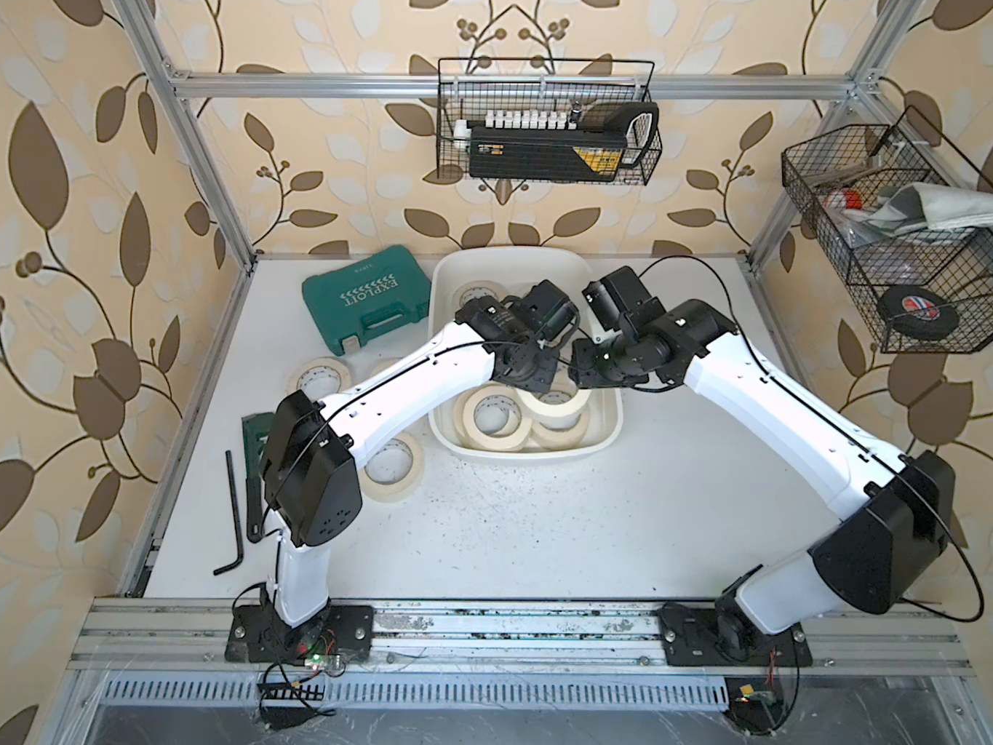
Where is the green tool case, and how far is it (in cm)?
(353, 303), 108.5 cm
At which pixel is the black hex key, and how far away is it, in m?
(240, 551), 0.822 m
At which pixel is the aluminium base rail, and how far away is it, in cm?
(427, 652), 74.3 cm
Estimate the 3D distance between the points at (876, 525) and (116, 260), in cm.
99.2
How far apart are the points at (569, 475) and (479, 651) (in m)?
0.297
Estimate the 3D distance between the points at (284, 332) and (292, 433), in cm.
67.6
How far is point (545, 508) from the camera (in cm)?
87.7
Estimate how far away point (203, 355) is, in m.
1.112
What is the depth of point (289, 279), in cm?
120.9
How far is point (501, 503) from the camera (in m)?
0.881
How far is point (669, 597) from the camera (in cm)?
79.1
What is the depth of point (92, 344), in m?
0.780
